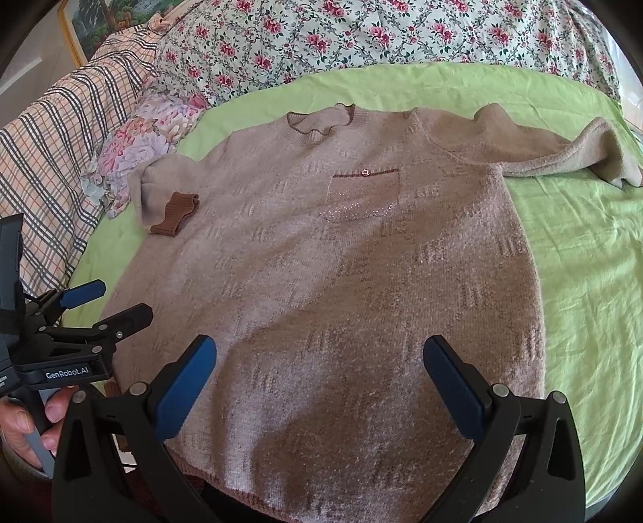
**Question:** Point to the small chest pocket. It may not be in the frame, in which case answer "skip".
**Answer:** x=363, y=193

**Question:** Would pixel x=242, y=313 be farther from the viewpoint than pixel x=376, y=118? Reply YES or NO.
**Answer:** NO

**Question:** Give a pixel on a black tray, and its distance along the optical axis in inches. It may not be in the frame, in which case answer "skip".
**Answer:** skip

